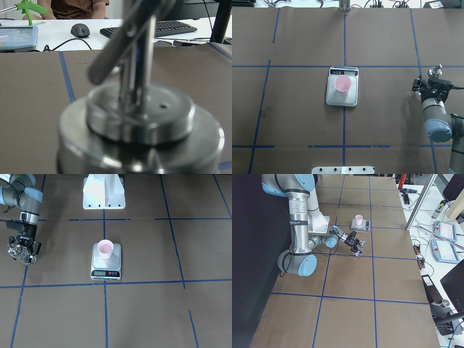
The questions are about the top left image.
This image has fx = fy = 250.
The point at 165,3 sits 153 mm from the camera.
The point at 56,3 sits 1655 mm from the camera.
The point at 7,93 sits 413 mm from the camera.
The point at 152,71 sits 540 mm from the camera.
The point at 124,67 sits 167 mm from the camera.
